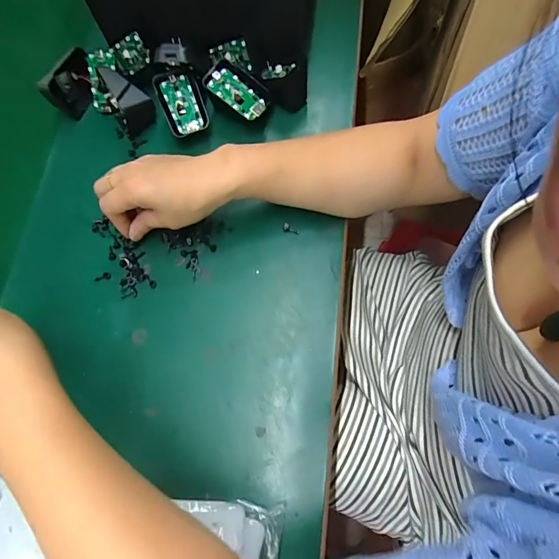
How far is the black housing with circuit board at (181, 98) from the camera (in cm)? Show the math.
Endpoints: (169, 70), (193, 135)
Real size ≈ 7.7 cm
Apparent size = sqrt((193 - 169)^2 + (135 - 70)^2) = 69 px
Focal length ≈ 360 px
Depth = focal length * real size / apparent size = 360 * 7.7 / 69 = 40.2 cm
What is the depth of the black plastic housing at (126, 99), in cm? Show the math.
Endpoints: (100, 67), (140, 135)
Real size ≈ 8.8 cm
Apparent size = sqrt((140 - 100)^2 + (135 - 67)^2) = 79 px
Depth = focal length * real size / apparent size = 360 * 8.8 / 79 = 40.1 cm
